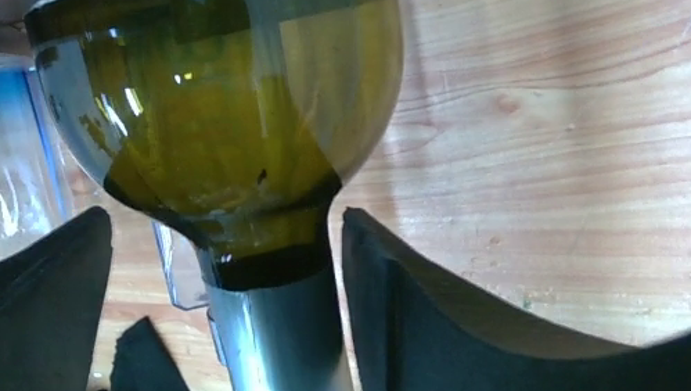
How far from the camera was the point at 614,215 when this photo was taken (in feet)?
0.827

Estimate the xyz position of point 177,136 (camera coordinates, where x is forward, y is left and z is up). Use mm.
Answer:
(99, 29, 10)

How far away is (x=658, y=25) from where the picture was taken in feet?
0.736

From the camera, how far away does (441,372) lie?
73 mm

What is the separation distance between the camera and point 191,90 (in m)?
0.095

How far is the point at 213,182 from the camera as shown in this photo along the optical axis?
104mm

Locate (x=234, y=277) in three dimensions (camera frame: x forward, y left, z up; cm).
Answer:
(12.0, 2.3, -1.7)

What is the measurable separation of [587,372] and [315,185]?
7.1cm

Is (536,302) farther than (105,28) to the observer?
Yes

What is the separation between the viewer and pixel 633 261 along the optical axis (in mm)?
255

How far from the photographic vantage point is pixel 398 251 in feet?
0.371

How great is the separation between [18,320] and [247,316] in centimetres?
4.9

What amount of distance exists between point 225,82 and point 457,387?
5.7cm

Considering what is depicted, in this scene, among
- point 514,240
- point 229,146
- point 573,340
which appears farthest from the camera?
point 514,240

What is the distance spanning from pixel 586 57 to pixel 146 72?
19.1cm

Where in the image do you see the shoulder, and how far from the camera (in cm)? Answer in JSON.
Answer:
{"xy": [222, 218], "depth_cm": 11.1}

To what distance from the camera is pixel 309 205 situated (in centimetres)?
11.8

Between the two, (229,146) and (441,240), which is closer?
(229,146)
